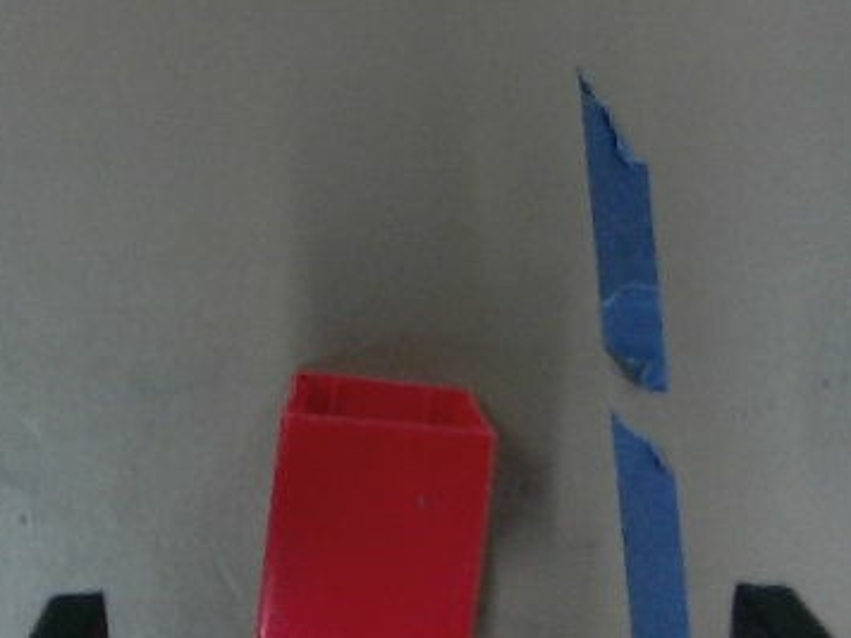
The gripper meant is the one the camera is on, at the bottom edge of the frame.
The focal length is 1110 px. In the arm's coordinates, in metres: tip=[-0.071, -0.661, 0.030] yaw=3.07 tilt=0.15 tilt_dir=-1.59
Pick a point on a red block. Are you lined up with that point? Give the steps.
Red block: pixel (383, 467)
Going straight down, the gripper lands at: (414, 622)
Gap right in the picture ≈ -0.004 m
Gap up in the picture ≈ 0.024 m
Picture right, in the arm's axes = (cos(yaw), sin(yaw)) = (cos(3.07), sin(3.07)) = (-0.997, 0.072)
Picture up, in the arm's axes = (-sin(yaw), cos(yaw)) = (-0.072, -0.997)
Move = gap right · picture right + gap up · picture up = -0.004 · (-0.997, 0.072) + 0.024 · (-0.072, -0.997) = (0.002, -0.024) m
Target = tip + move = (-0.071, -0.661) + (0.002, -0.024) = (-0.069, -0.685) m
Distance to move = √(0.002² + (-0.024)²) = 0.024 m
Lined up (within 0.02 m)? 0.024 ≥ 0.02, so no
